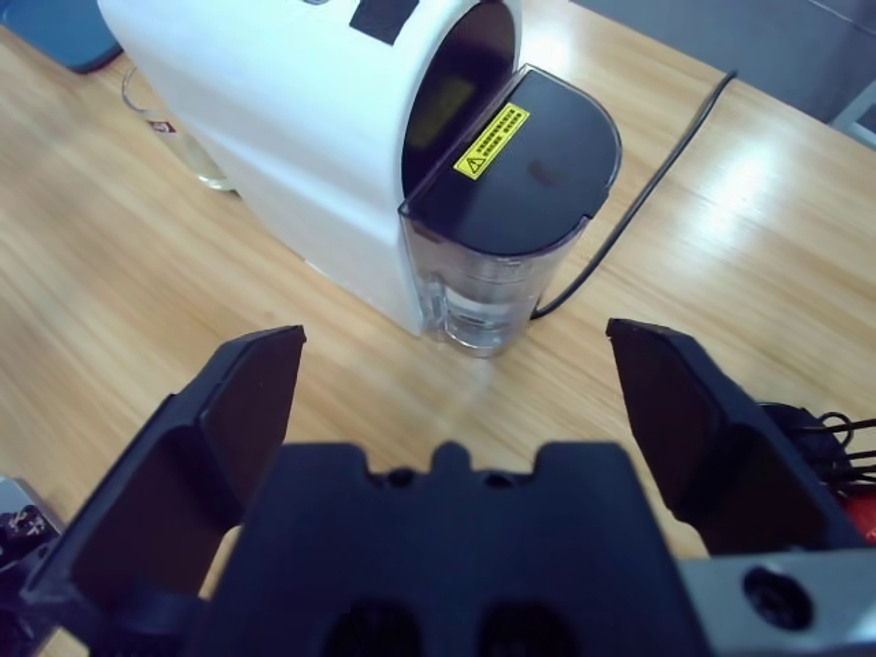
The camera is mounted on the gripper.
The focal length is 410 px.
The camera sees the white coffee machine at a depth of 16 cm.
